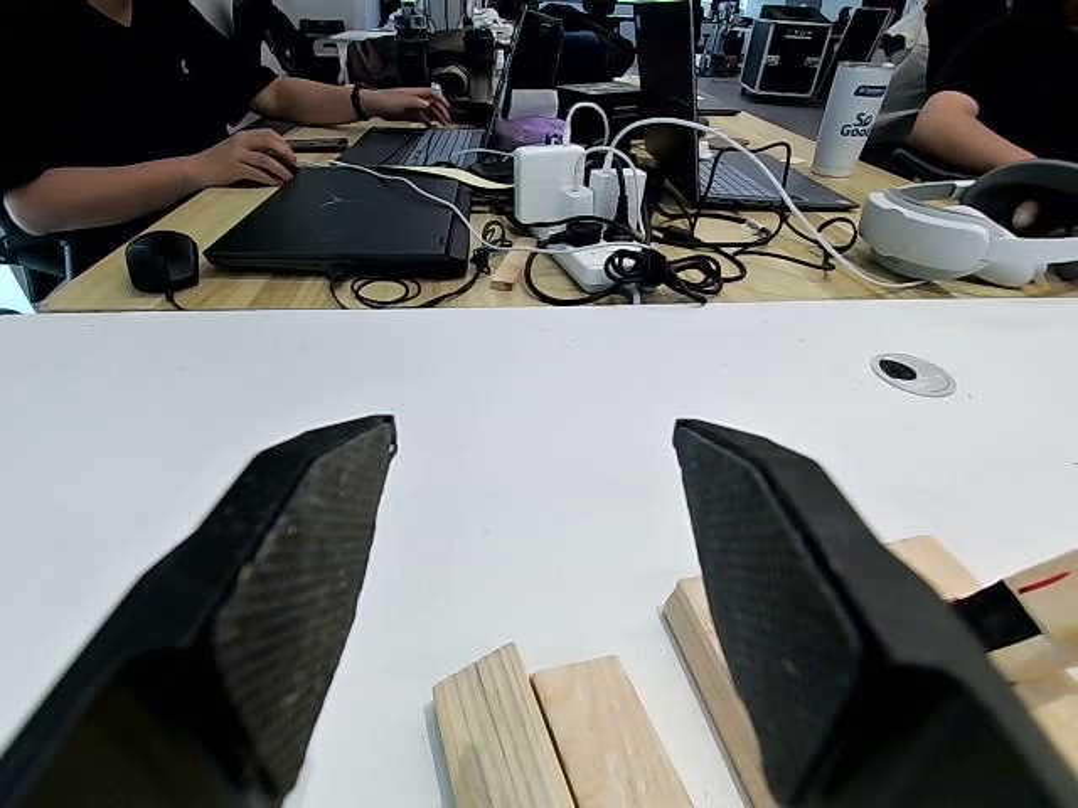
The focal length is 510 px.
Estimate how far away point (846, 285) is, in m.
0.555
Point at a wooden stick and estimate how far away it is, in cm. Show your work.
Pixel: (612, 753)
Endpoints: (562, 759), (652, 726)
Apparent span = √((652 − 562)² + (759 − 726)²) = 96 px
Real span ≈ 3.4 cm
Distance from the camera = focal length × real span / apparent span = 510 × 3.4 / 96 = 18.1 cm
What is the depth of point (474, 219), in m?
0.677
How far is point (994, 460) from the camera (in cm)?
33.3
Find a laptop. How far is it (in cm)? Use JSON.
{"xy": [686, 175], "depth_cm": 72.7}
